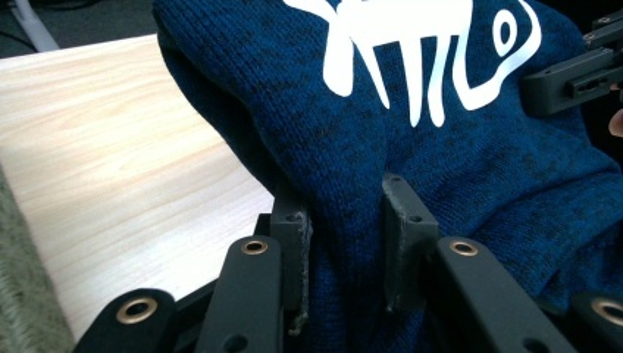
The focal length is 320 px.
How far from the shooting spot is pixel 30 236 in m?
0.23

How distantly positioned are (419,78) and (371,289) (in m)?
0.07

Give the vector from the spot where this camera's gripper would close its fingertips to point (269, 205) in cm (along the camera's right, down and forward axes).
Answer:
(-4.9, 1.9, 18.7)

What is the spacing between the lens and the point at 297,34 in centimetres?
8.1

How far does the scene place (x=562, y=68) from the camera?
16.0 centimetres

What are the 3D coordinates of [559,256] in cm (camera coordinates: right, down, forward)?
(8.0, 2.6, 10.2)

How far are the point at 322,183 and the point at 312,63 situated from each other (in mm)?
31

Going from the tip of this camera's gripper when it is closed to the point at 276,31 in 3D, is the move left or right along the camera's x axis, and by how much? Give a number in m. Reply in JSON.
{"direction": "left", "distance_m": 0.018}

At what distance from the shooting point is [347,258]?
0.279ft

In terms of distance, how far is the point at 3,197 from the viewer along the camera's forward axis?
0.713ft

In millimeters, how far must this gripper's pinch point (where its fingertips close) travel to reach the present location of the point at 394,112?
35

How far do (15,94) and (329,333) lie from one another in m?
0.38

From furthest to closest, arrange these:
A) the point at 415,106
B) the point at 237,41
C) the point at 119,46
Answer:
the point at 119,46 → the point at 415,106 → the point at 237,41

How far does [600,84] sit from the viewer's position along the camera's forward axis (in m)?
0.16

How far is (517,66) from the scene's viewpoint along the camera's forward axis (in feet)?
0.53

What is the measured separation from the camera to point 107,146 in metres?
0.29

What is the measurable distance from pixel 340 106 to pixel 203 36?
3.6 cm

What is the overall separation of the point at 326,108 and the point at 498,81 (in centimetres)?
11.3

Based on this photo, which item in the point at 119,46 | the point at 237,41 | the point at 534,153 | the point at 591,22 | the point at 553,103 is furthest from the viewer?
the point at 119,46

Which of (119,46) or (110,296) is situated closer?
(110,296)

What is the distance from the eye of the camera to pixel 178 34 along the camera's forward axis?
0.240 feet

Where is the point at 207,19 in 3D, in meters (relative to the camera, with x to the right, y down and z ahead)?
(-0.024, -0.036, 0.072)

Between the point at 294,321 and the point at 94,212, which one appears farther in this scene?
the point at 94,212

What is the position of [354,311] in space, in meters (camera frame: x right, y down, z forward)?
(0.012, 0.037, 0.088)

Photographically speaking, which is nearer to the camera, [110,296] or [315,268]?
[315,268]

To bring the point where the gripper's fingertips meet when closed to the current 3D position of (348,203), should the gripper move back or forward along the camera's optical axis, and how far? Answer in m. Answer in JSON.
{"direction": "back", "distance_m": 0.032}

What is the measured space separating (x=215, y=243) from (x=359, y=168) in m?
0.21
